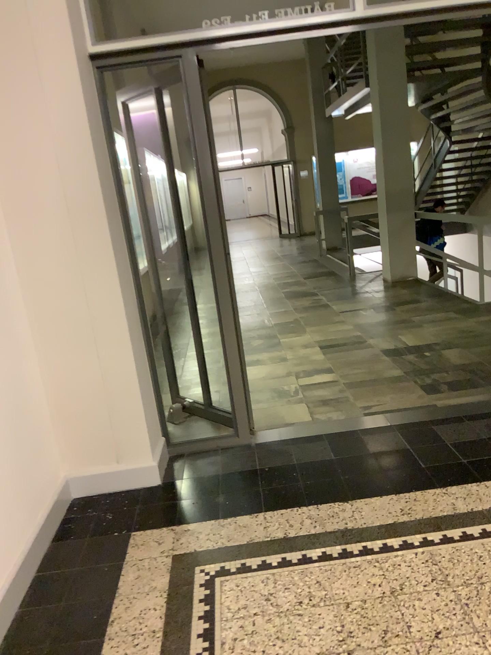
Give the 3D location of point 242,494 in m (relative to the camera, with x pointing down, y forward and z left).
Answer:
(0.84, 2.63, 0.01)

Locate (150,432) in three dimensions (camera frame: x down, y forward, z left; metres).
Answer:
(0.58, 2.81, 0.48)

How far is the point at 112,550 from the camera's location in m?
2.33

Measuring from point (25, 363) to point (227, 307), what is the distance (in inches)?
43.3

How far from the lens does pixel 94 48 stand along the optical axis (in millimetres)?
2545

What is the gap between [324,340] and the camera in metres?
4.94

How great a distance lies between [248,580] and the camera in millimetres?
2035

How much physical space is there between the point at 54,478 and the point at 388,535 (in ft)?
5.19

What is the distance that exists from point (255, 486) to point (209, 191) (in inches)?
59.8

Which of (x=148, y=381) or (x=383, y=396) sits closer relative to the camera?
(x=148, y=381)

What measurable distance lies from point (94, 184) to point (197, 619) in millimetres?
1853

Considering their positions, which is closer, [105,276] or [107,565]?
[107,565]

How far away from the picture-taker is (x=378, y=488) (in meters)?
2.51

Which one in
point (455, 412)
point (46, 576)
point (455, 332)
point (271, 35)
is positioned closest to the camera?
point (46, 576)

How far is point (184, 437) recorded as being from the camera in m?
3.32

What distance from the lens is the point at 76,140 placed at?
2467mm

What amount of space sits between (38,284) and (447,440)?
2226mm

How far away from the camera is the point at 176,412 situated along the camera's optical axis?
366cm

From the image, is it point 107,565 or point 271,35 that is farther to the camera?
point 271,35

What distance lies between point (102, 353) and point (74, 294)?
32 cm

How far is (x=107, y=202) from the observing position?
255 cm

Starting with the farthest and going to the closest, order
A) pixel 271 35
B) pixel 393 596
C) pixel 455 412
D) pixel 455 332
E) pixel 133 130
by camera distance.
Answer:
pixel 455 332, pixel 133 130, pixel 455 412, pixel 271 35, pixel 393 596

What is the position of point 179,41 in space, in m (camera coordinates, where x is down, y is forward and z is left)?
(-1.35, 2.62, 0.32)
